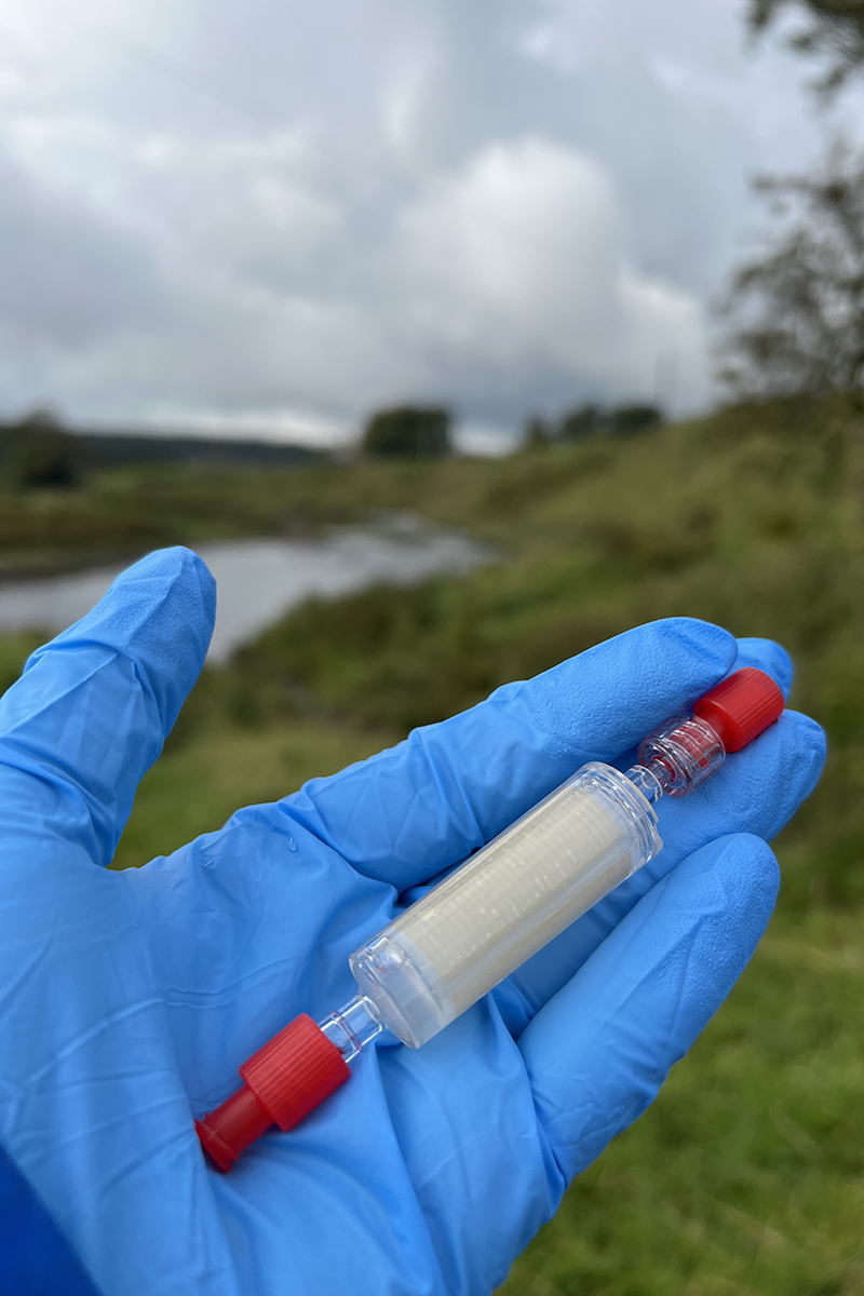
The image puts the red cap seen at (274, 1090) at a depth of 111 mm.
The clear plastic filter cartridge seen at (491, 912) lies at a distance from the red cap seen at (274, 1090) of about 37 mm.
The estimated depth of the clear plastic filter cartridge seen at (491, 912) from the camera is 116 mm.
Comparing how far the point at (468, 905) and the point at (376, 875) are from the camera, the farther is the point at (376, 875).
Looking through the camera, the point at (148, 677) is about 131 mm away.
